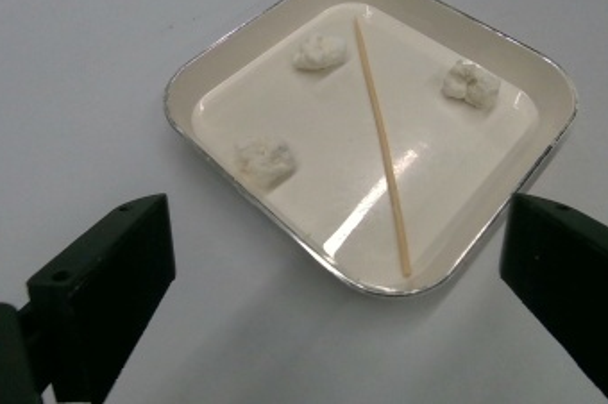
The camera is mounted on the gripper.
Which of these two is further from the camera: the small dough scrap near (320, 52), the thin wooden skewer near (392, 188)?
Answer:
The small dough scrap.
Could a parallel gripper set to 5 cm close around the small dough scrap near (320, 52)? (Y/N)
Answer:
Y
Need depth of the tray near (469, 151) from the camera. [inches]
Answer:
That's 7.1 in.
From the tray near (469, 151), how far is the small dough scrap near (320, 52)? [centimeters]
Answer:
8.7 cm or so.
